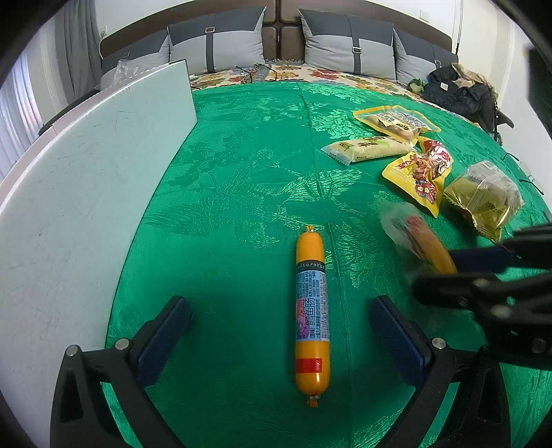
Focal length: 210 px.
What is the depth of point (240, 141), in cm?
21.8
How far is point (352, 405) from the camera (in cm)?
7.8
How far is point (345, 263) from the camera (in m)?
0.128
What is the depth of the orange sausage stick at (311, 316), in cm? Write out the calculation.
Real size ~ 1.6 cm
Edge pixels: (295, 317), (328, 316)
Size in the image = sqrt((328 - 295)**2 + (317 - 316)**2) = 33 px
Distance = focal length * real size / size in the image = 210 * 1.6 / 33 = 10.2 cm
